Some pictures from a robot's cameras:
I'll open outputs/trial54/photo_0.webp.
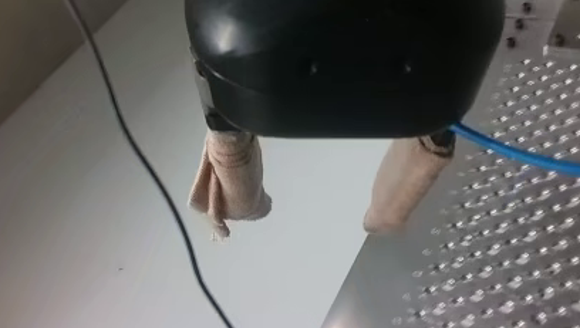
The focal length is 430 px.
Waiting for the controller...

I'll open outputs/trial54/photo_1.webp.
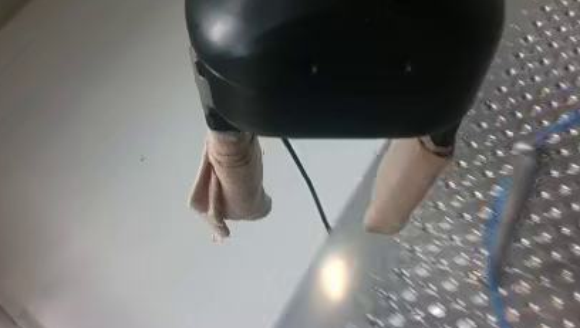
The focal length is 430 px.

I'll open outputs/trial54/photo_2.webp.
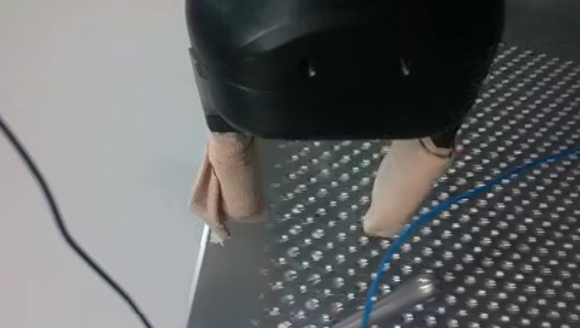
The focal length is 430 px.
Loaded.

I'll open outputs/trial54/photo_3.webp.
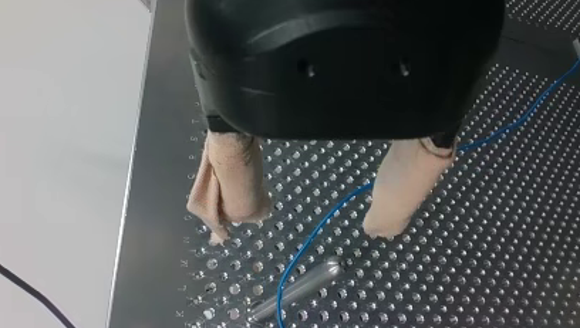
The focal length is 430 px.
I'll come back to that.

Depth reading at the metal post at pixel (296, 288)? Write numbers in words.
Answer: Two hundred sixty-seven millimetres.
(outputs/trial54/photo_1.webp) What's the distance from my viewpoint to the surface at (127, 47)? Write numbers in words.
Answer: One thousand six hundred sixty-seven millimetres.
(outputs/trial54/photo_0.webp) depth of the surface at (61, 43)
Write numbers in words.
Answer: Two thousand one hundred twenty-seven millimetres.
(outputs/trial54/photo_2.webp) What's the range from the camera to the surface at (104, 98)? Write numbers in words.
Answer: Three hundred ninety-four millimetres.
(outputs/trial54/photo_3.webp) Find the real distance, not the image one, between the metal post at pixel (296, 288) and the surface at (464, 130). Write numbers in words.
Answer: Three hundred eighty-two millimetres.
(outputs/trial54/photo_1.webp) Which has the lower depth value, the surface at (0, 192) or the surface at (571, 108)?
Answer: The surface at (571, 108).
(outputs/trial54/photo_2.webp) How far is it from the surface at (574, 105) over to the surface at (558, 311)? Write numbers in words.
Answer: Two hundred sixty-five millimetres.
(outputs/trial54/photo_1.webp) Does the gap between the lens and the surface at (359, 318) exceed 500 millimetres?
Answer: Nope.
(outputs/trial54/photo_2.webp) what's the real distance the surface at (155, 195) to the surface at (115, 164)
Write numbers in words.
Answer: Forty-four millimetres.
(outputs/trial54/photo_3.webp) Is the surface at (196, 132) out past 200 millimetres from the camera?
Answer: Yep.
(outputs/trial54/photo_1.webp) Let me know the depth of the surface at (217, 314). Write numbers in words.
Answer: One thousand sixty-five millimetres.
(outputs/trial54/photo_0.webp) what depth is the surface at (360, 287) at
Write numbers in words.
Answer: Three hundred thirty-three millimetres.
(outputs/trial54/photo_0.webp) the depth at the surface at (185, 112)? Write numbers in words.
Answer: One thousand six hundred sixty-seven millimetres.
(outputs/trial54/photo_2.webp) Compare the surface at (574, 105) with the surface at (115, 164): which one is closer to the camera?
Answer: The surface at (115, 164).
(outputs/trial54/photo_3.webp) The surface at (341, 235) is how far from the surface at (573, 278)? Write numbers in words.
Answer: Three hundred five millimetres.
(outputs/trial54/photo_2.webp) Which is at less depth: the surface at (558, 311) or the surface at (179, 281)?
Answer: The surface at (179, 281).
